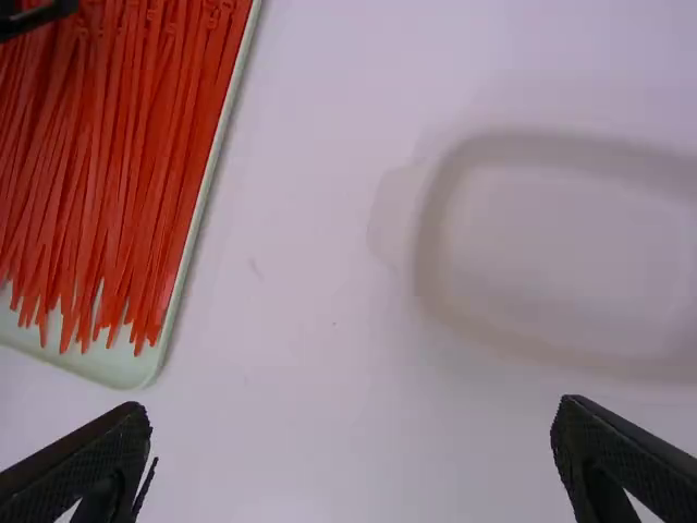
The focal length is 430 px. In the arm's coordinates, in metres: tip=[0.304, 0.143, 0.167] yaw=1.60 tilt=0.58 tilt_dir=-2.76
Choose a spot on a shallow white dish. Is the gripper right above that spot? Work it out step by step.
Shallow white dish: at (554, 251)
Where the gripper would land: (419, 343)
Error right in the image ≈ 0.089 m
Error up in the image ≈ 0.060 m
Image right, in the arm's axes = (cos(yaw), sin(yaw)) = (cos(1.60), sin(1.60)) = (-0.029, 1.000)
Image up, in the arm's axes = (-sin(yaw), cos(yaw)) = (-1.000, -0.029)
Move = error right × image right + error up × image up = 0.089 × (-0.029, 1.000) + 0.060 × (-1.000, -0.029) = (-0.063, 0.087) m
Target = tip + move = (0.304, 0.143) + (-0.063, 0.087) = (0.241, 0.230) m
Length of the move = √((-0.063)² + 0.087²) = 0.107 m
Lined up (within 0.02 m)? 0.107 ≥ 0.02, so no
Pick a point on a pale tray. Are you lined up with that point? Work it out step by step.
Pale tray: at (114, 369)
Where the gripper would land: (419, 343)
Error right in the image ≈ -0.240 m
Error up in the image ≈ -0.024 m
Image right, in the arm's axes = (cos(yaw), sin(yaw)) = (cos(1.60), sin(1.60)) = (-0.029, 1.000)
Image up, in the arm's axes = (-sin(yaw), cos(yaw)) = (-1.000, -0.029)
Move = error right × image right + error up × image up = -0.240 × (-0.029, 1.000) + (-0.024) × (-1.000, -0.029) = (0.031, -0.239) m
Target = tip + move = (0.304, 0.143) + (0.031, -0.239) = (0.335, -0.096) m
Length of the move = √(0.031² + (-0.239)²) = 0.241 m
Lined up (within 0.02 m)? 0.241 ≥ 0.02, so no
